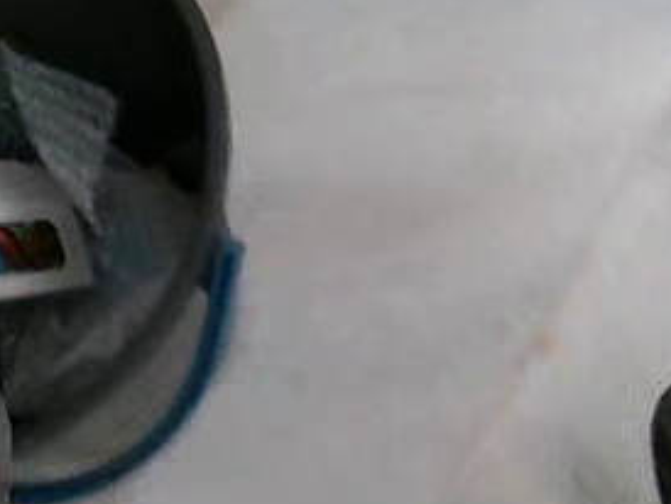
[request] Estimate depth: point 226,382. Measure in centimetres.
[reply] 65.7
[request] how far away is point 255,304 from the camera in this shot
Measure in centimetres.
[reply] 67.2
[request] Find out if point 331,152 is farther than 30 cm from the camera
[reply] yes
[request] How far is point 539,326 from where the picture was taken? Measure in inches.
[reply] 26.0
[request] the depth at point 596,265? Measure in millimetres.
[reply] 670
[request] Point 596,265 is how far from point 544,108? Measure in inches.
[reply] 4.5
